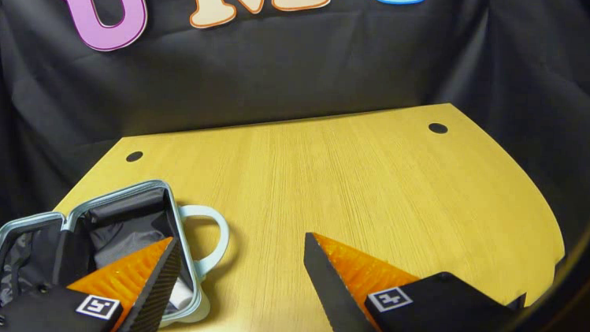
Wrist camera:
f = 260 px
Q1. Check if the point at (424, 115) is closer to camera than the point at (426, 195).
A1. no

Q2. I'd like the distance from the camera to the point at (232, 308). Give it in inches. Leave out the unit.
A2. 11.9

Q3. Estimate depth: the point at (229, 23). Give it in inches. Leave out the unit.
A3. 20.1

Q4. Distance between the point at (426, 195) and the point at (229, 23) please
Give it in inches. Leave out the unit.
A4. 24.6

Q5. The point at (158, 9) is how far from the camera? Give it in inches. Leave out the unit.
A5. 17.7

